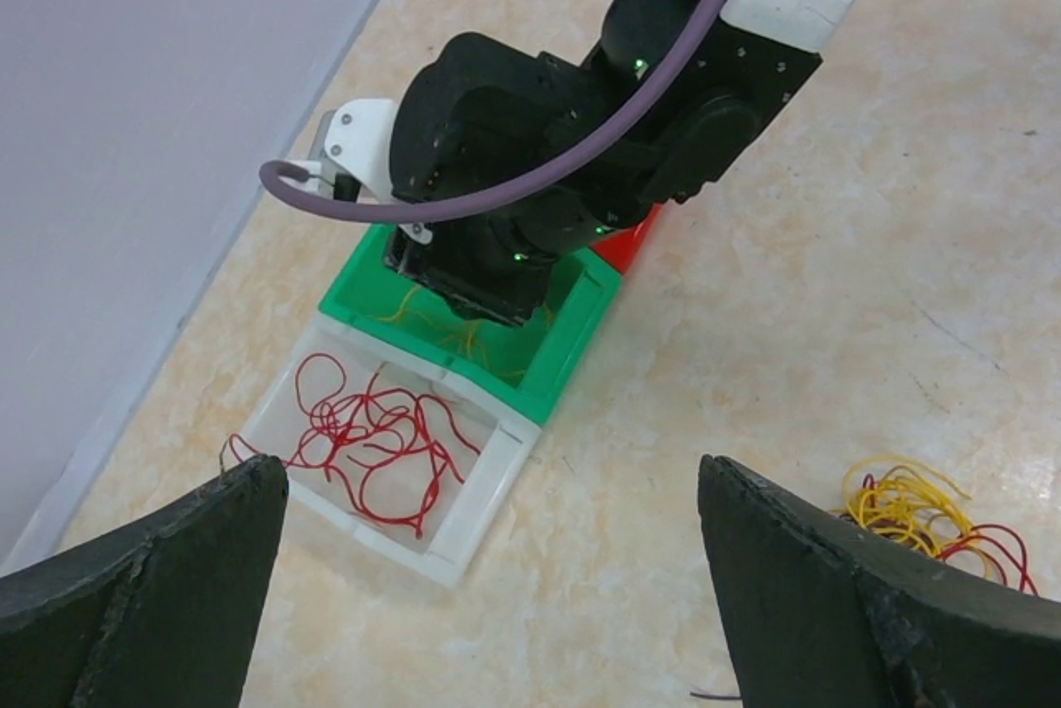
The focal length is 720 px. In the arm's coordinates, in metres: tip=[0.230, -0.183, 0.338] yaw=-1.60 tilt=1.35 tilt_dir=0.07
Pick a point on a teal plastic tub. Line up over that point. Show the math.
Teal plastic tub: pixel (518, 363)
Spot straight below the gripper: (715, 640)
Gap right in the picture ≈ -0.109 m
Gap up in the picture ≈ 0.193 m
Picture right, in the arm's axes = (cos(yaw), sin(yaw)) = (cos(-1.60), sin(-1.60)) = (-0.029, -1.000)
Picture up, in the arm's axes = (-sin(yaw), cos(yaw)) = (1.000, -0.029)
Move = gap right × picture right + gap up × picture up = -0.109 × (-0.029, -1.000) + 0.193 × (1.000, -0.029) = (0.196, 0.103) m
Goal = tip + move = (0.230, -0.183) + (0.196, 0.103) = (0.426, -0.080) m
Length of the move = √(0.196² + 0.103²) = 0.221 m
Lined up already (within 0.02 m)? 0.221 ≥ 0.02, so no
